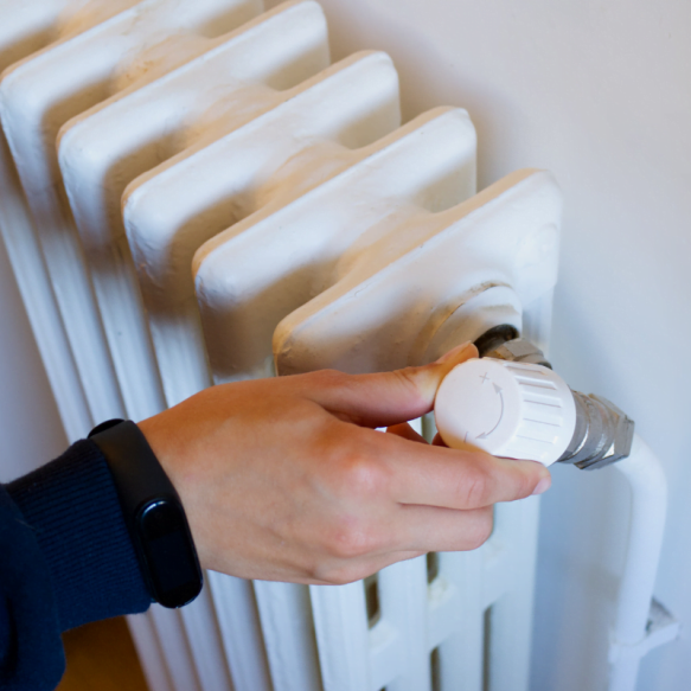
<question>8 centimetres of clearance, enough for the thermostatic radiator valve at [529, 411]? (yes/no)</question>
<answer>yes</answer>
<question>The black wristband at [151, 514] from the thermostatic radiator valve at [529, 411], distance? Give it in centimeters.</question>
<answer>About 16.0 centimetres apart.</answer>
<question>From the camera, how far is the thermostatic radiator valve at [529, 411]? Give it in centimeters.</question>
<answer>Around 46.2 centimetres.</answer>
